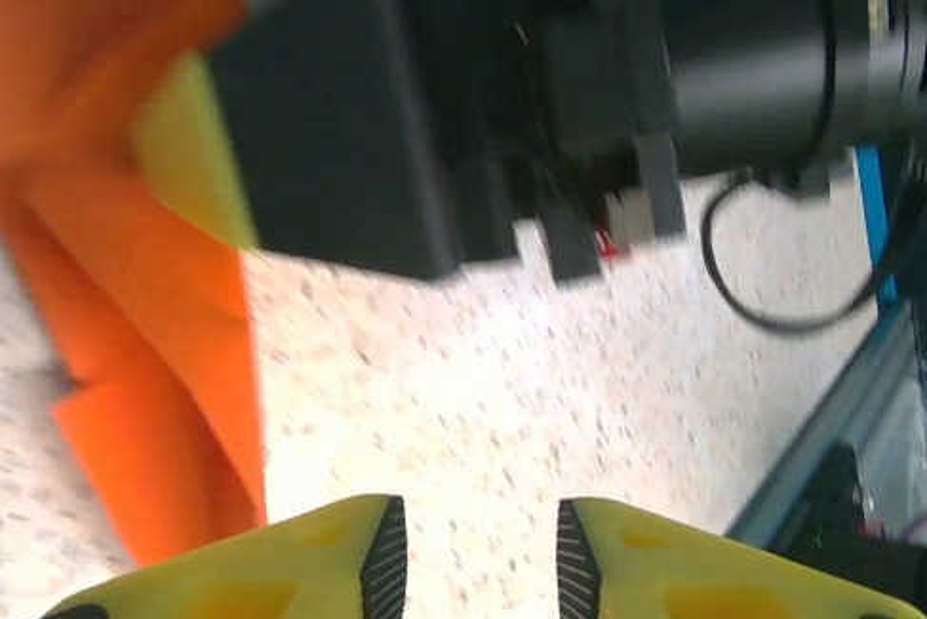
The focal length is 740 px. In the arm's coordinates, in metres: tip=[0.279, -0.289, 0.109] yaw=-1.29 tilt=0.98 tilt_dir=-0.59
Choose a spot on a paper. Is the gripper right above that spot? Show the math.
Paper: pixel (111, 259)
Spot straight below the gripper: (144, 445)
Error right in the picture ≈ -0.010 m
Error up in the picture ≈ 0.039 m
Picture right, in the arm's axes = (cos(yaw), sin(yaw)) = (cos(-1.29), sin(-1.29)) = (0.277, -0.961)
Picture up, in the arm's axes = (-sin(yaw), cos(yaw)) = (0.961, 0.277)
Move = error right × picture right + error up × picture up = -0.010 × (0.277, -0.961) + 0.039 × (0.961, 0.277) = (0.035, 0.020) m
New position = tip + move = (0.279, -0.289) + (0.035, 0.020) = (0.314, -0.269) m
Distance to move = √(0.035² + 0.020²) = 0.040 m
Lined up (within 0.02 m)? 0.040 ≥ 0.02, so no
